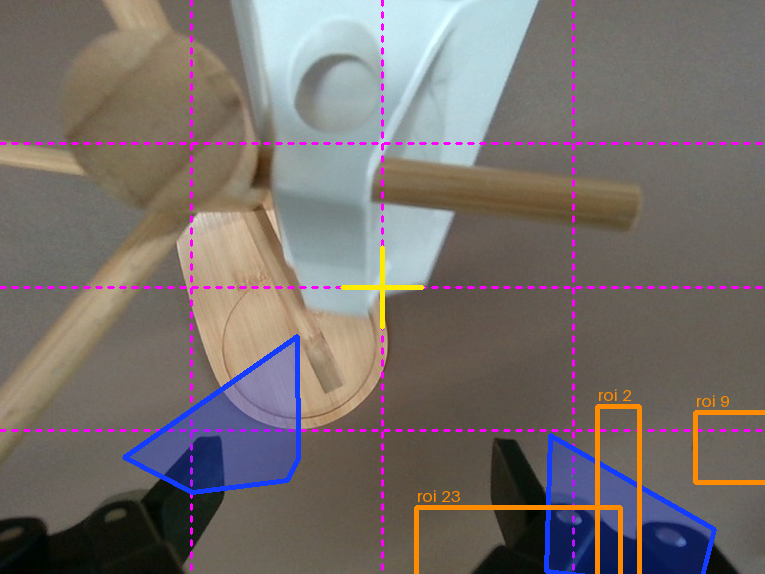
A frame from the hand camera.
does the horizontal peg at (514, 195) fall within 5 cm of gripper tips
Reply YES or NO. NO.
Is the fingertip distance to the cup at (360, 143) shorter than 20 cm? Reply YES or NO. YES.
